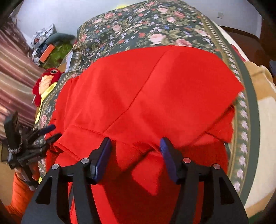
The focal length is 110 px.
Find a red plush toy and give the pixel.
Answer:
(46,77)

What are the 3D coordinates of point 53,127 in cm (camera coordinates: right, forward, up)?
(-23.3, 23.4, -4.0)

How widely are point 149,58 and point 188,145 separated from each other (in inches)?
5.65

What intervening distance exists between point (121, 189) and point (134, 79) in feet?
0.505

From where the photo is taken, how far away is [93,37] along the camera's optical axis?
0.409 meters

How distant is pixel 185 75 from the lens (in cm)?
12.6

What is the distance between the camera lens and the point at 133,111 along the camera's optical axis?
0.144 metres

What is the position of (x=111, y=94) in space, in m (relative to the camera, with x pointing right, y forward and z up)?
(-0.037, 0.164, 0.031)

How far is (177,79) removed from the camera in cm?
12.8

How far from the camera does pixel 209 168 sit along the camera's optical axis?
0.062m

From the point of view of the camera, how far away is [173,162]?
74mm

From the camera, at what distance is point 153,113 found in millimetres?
132

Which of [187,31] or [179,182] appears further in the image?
[187,31]

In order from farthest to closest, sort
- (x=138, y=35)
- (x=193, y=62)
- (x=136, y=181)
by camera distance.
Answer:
(x=138, y=35)
(x=193, y=62)
(x=136, y=181)

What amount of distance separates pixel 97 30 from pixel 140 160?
0.600 metres

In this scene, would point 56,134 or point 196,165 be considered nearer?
point 196,165

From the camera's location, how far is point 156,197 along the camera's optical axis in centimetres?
8.5

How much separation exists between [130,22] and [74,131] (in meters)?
0.482
